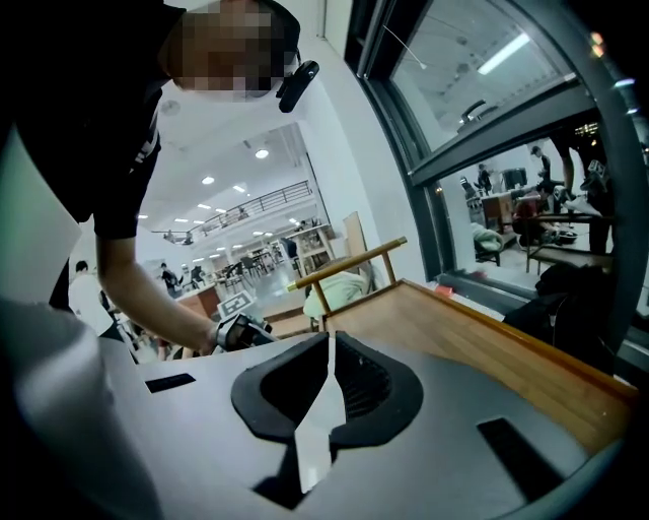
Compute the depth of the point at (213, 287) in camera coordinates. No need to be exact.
Approximately 1.9 m
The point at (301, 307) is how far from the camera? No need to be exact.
Approximately 1.6 m
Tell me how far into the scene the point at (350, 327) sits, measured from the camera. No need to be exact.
Approximately 0.4 m
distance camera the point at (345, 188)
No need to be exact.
Approximately 1.2 m
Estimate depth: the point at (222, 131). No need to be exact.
Approximately 1.6 m
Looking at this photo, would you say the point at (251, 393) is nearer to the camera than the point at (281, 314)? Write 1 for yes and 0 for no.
1
